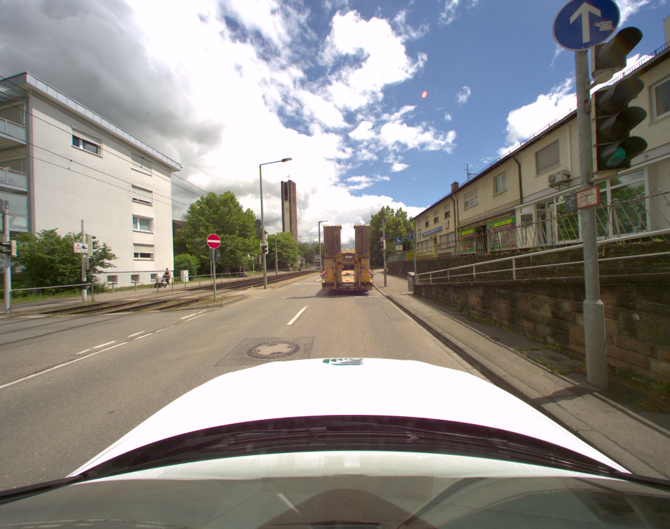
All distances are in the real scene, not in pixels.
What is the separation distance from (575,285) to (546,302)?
620 mm

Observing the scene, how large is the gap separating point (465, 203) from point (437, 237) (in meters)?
7.22

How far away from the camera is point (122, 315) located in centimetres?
825

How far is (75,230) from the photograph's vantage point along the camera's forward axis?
60.3 ft

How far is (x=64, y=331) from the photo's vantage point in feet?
20.4

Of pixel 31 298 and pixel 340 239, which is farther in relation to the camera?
pixel 31 298

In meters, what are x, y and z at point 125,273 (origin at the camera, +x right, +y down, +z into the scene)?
(-18.57, 0.89, 21.70)

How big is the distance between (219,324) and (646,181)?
15.0 m

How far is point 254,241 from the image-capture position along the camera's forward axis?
126ft

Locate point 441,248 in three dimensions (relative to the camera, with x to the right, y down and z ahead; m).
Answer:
(11.53, -1.65, 28.40)

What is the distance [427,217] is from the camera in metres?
32.6

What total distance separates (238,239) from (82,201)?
57.0ft

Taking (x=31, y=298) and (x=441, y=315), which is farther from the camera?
(x=31, y=298)

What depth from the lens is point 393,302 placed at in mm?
9752

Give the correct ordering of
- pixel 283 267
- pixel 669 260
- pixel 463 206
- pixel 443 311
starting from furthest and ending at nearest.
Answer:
pixel 283 267 > pixel 463 206 > pixel 443 311 > pixel 669 260

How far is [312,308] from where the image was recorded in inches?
341

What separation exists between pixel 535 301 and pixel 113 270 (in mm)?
27628

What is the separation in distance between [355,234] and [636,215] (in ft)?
28.6

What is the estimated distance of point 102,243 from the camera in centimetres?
1647

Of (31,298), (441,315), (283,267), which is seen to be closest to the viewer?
(441,315)

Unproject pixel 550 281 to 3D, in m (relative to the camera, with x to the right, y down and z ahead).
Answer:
(3.28, 0.28, 3.90)

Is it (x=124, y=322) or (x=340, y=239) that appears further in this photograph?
(x=340, y=239)

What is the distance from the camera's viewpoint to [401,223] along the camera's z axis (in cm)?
5664
